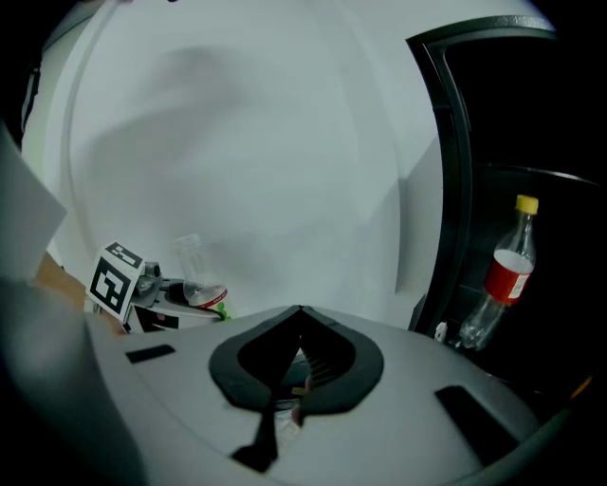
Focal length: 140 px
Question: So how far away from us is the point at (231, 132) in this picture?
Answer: 29 centimeters

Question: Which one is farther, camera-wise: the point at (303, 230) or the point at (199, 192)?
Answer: The point at (303, 230)

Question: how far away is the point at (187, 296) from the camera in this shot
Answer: 17 centimeters

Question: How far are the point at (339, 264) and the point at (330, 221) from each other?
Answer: 17 centimeters

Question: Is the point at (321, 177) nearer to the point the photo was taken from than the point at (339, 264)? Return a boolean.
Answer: True

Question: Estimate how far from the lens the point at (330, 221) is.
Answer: 48 centimeters

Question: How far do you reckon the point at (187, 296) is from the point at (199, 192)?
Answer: 24 centimeters

